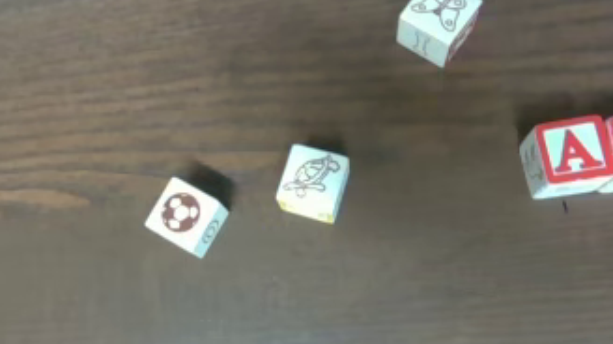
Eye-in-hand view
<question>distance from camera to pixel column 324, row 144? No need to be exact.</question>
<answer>35 centimetres</answer>
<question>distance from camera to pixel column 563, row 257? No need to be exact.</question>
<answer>32 centimetres</answer>
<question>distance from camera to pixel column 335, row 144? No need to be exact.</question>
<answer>35 centimetres</answer>
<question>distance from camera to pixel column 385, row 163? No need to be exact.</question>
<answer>34 centimetres</answer>
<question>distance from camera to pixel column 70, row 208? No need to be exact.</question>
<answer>35 centimetres</answer>
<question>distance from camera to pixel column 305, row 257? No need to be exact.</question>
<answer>33 centimetres</answer>
